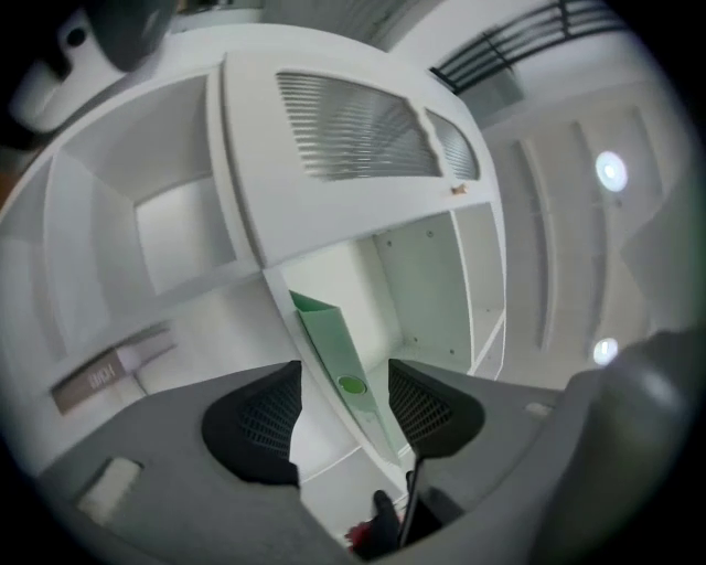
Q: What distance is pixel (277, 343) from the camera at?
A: 36.0 cm
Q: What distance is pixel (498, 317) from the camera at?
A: 47.0 cm
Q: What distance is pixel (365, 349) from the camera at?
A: 48.0 cm
